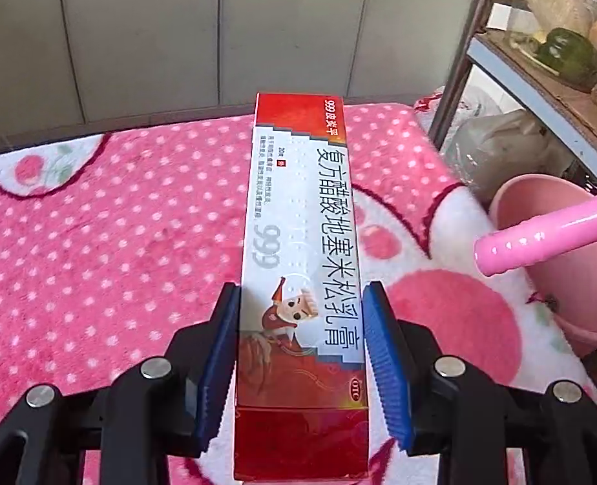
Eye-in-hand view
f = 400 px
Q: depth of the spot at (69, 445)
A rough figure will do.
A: around 7 centimetres
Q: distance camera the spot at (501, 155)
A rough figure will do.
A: around 61 centimetres
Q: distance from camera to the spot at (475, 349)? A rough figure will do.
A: around 24 centimetres
